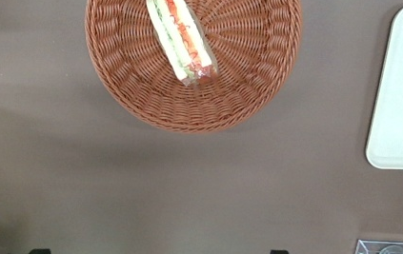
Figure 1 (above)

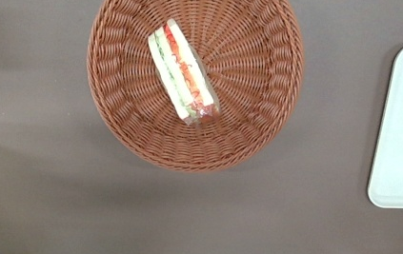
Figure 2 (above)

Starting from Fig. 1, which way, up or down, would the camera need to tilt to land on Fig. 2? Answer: up
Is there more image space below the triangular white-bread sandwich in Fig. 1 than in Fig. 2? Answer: yes
